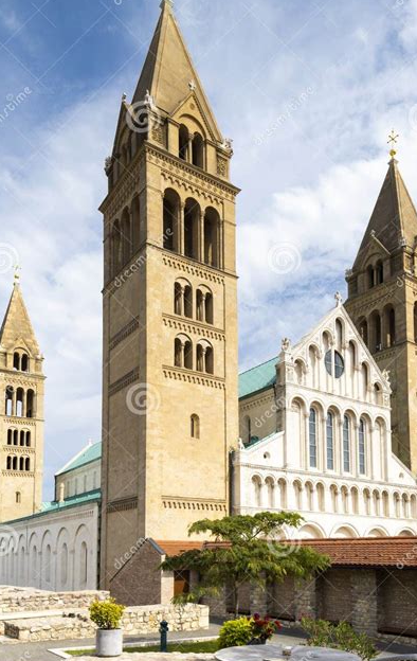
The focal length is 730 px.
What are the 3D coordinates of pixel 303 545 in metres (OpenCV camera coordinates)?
(3.35, 7.57, 25.69)

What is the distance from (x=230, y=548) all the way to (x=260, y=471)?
15.7 metres

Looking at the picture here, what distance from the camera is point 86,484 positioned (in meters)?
67.5

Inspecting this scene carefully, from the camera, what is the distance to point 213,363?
3920 centimetres

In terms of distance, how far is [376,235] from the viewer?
179 ft

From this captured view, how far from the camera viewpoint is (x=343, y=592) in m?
23.8

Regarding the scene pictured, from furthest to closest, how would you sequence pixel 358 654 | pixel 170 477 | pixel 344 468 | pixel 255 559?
1. pixel 344 468
2. pixel 170 477
3. pixel 255 559
4. pixel 358 654

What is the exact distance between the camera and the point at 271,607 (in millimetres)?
26402

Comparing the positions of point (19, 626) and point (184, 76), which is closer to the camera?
point (19, 626)

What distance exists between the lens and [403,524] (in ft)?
147

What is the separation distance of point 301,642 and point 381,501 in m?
23.7

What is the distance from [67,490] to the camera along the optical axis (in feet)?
244

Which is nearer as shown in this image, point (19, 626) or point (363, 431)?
point (19, 626)

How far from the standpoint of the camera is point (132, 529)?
34.6m

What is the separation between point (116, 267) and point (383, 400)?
18.3 m

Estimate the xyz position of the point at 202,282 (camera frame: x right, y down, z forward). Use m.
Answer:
(-0.32, -2.63, 39.95)

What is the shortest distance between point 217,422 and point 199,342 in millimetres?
4317

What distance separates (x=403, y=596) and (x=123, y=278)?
24.2m

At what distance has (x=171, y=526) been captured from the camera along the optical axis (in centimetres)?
3424

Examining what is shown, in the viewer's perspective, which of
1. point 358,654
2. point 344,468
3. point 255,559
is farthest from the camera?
point 344,468

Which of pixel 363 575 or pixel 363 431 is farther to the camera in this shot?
pixel 363 431

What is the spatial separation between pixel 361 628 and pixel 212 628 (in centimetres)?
582

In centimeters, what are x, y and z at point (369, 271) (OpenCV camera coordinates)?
(1198, -436, 5423)
